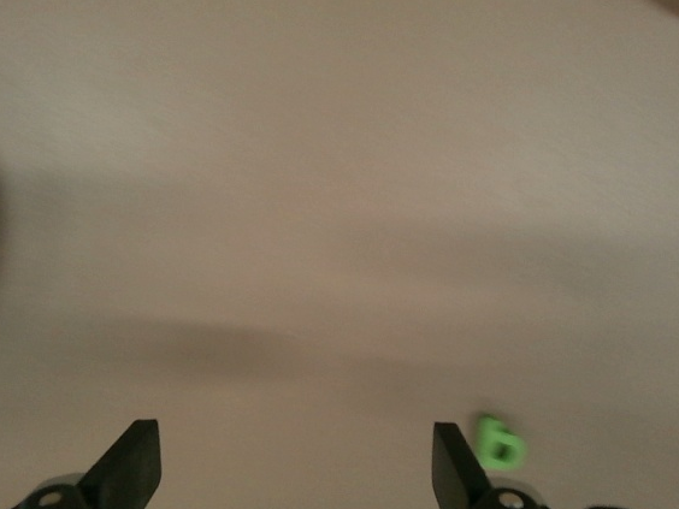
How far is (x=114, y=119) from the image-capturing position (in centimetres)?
23.9

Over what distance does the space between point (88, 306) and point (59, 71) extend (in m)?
0.123

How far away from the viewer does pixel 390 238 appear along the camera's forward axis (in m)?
0.257

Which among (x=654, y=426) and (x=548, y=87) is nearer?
(x=548, y=87)

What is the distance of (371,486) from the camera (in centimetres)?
27.8

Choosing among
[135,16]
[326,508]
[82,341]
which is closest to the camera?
[135,16]

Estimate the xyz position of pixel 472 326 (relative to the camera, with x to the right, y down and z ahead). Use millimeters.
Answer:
(76, 41, 267)

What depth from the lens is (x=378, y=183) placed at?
0.253 meters

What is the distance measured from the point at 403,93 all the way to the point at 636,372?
0.212 m

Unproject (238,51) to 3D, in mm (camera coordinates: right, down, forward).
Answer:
(-51, -104, 239)

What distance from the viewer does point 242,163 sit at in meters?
0.247

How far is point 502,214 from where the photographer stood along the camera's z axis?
0.259 metres

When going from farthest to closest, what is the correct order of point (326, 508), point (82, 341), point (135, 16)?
1. point (326, 508)
2. point (82, 341)
3. point (135, 16)

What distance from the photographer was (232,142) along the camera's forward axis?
9.64 inches

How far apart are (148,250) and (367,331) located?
0.422 ft

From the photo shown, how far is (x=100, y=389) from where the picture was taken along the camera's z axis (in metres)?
0.259

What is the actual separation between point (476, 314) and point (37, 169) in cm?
25.0

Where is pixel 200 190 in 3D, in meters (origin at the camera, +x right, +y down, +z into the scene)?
(-0.074, -0.034, 0.247)

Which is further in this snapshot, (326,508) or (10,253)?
(326,508)

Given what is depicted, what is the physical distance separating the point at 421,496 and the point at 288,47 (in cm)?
26.9

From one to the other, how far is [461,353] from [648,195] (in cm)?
13.4

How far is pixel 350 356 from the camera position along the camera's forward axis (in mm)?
266
